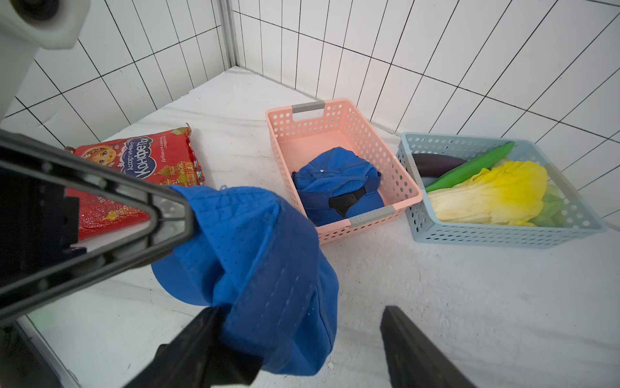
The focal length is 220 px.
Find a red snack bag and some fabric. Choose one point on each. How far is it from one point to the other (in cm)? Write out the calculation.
Red snack bag: pixel (156, 158), depth: about 43.4 cm
Fabric: pixel (336, 173), depth: about 42.6 cm
Difference in the image plane: about 36.1 cm
Depth difference = 43.4 - 42.6 = 0.8 cm
Straight-line distance = sqrt(difference in the image plane^2 + depth difference^2) = sqrt(36.1^2 + 0.8^2) = 36.1 cm
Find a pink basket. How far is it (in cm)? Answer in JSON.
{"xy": [302, 139], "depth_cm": 54.7}
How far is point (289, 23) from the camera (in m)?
0.60
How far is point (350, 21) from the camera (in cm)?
52.3
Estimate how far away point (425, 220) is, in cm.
37.1
